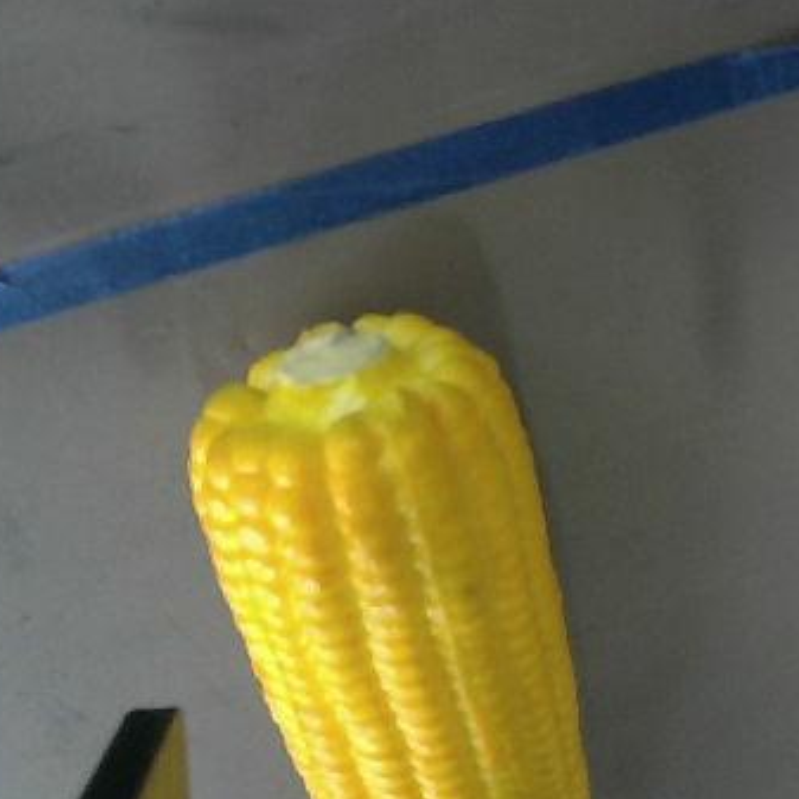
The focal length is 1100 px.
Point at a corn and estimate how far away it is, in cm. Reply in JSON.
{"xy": [363, 475], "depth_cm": 14.8}
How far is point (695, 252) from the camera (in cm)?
19.2
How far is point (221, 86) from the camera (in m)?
0.164
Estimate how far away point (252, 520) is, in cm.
15.1
